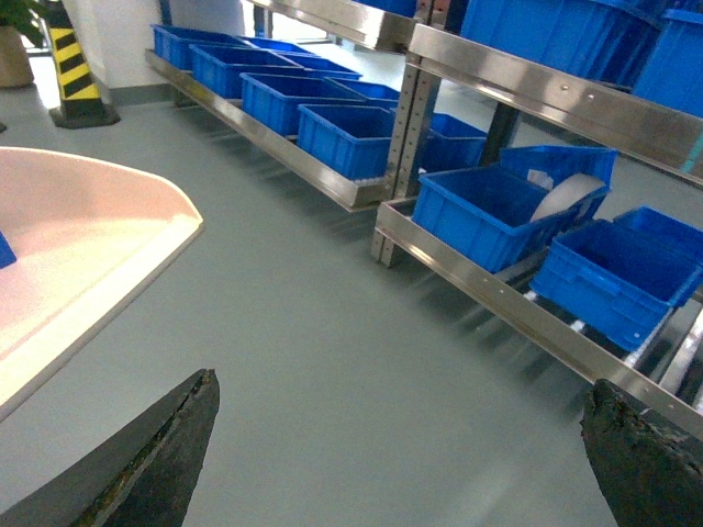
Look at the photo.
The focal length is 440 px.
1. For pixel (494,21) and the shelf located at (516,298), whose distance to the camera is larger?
The shelf located at (516,298) is more distant.
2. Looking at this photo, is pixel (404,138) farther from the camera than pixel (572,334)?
yes
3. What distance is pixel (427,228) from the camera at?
1.40m, roughly.
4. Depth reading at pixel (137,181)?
I'd say 0.29m.
